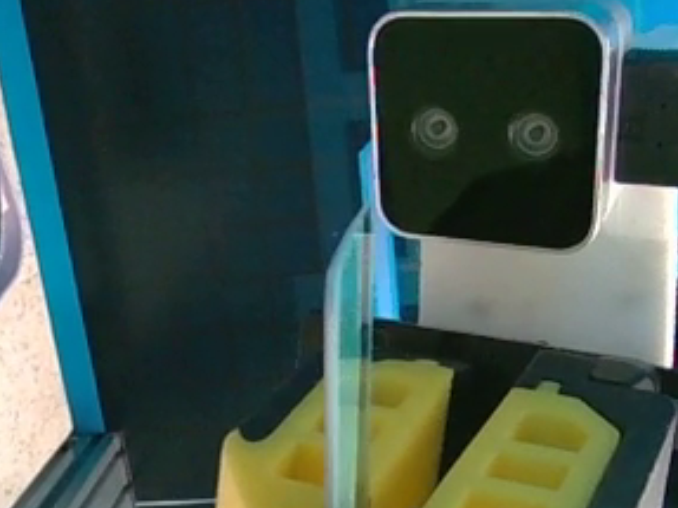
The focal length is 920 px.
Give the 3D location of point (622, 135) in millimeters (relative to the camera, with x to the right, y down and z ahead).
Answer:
(49, -20, 161)

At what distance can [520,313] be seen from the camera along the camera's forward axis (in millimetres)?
181

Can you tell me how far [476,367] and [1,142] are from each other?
0.44 metres

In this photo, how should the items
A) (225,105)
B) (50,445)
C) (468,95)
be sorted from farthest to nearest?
(225,105)
(50,445)
(468,95)

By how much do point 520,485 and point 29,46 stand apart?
22.11 inches

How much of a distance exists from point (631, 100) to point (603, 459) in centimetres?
6.3

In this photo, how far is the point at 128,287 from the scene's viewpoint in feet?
2.13

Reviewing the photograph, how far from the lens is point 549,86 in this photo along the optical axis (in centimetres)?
15.9

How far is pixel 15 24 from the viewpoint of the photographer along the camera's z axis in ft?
1.96

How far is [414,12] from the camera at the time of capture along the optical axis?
0.16 m

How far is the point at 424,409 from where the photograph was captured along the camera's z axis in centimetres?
14.5

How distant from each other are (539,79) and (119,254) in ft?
1.71

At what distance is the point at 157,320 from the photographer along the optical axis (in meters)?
0.66

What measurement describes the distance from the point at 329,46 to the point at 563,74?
1.482 ft

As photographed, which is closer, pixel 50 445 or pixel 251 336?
pixel 50 445

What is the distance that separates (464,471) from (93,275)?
55.6cm

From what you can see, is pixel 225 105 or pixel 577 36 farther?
pixel 225 105

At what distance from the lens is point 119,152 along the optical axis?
0.62 metres

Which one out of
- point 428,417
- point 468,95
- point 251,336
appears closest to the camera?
point 428,417

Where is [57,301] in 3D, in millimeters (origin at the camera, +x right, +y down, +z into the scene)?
(-190, 33, 620)

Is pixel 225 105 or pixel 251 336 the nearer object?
pixel 225 105

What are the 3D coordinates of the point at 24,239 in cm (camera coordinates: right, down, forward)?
(-18.8, -0.8, 54.9)

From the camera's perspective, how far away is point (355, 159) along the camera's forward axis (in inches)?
24.13
